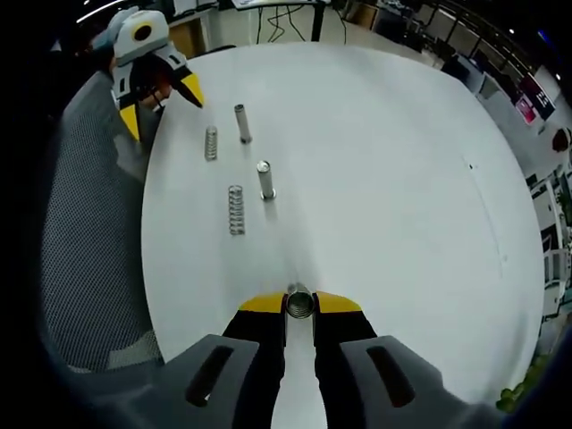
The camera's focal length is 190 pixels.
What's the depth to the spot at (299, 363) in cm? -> 14.7
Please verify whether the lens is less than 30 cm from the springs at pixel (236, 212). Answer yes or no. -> yes
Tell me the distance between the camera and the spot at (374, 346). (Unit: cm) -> 5.2
